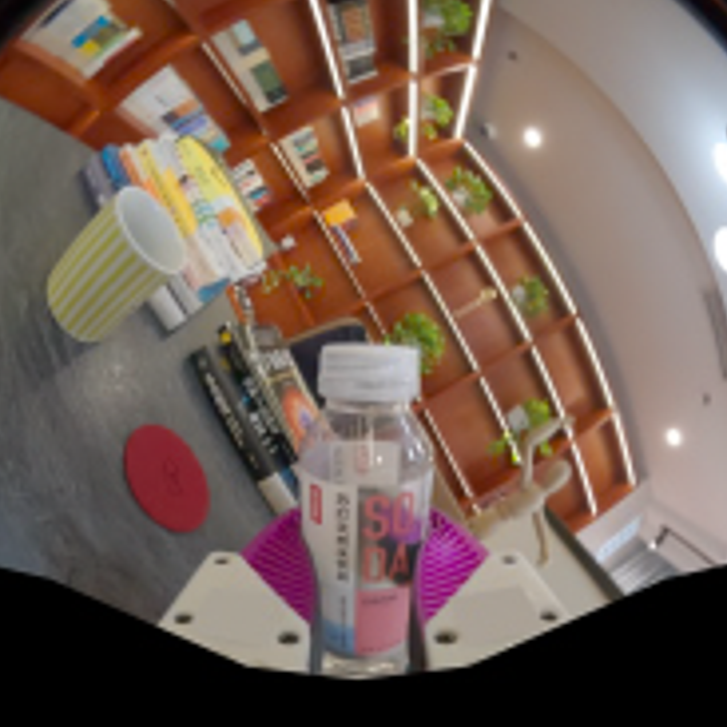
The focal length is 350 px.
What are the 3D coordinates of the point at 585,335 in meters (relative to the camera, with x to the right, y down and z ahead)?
(1.623, -0.203, 2.150)

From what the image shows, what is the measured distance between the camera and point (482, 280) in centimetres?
237.8

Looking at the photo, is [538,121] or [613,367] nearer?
[538,121]

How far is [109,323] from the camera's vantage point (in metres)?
0.20

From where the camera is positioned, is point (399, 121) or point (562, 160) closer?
point (562, 160)

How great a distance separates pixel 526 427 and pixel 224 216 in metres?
2.31

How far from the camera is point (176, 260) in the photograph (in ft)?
0.71

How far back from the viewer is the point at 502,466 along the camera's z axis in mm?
2382

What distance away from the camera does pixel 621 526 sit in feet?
6.76

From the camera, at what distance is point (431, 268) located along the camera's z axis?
2.29 m

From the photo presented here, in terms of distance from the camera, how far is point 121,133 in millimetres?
930

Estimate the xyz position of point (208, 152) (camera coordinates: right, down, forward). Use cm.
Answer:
(-20.8, -28.5, 37.0)

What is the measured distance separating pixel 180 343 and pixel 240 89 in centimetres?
140.9

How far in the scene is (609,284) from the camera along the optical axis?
1.81 m

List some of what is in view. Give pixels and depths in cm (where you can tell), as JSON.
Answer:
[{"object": "yellow-and-white box", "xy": [192, 200], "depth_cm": 33.2}, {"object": "red round coaster", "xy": [168, 478], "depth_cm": 22.2}, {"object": "grey table", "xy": [33, 399]}, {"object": "clear plastic water bottle", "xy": [371, 498]}, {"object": "pale yellow cup", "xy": [113, 264], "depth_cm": 16.4}]

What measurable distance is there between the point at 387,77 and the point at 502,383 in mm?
2131

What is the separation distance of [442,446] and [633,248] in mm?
1856

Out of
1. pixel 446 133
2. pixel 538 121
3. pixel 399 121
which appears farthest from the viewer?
pixel 446 133
